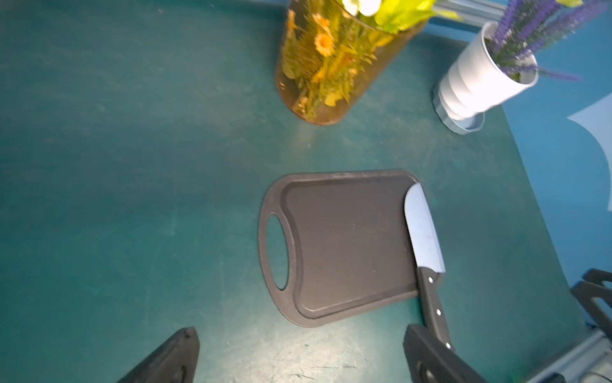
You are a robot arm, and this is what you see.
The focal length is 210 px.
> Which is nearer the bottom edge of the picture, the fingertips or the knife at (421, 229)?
the fingertips
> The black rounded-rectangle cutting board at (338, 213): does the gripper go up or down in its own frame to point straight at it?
down
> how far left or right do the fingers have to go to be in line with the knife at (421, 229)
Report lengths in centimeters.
20.7 centimeters to the right
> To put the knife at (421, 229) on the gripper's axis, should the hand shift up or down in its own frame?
down
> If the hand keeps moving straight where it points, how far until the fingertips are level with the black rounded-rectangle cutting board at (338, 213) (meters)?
0.228 meters
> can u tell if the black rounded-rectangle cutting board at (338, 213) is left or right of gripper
right
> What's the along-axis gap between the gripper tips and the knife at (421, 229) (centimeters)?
24.9 centimeters
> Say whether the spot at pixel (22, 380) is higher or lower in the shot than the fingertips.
lower
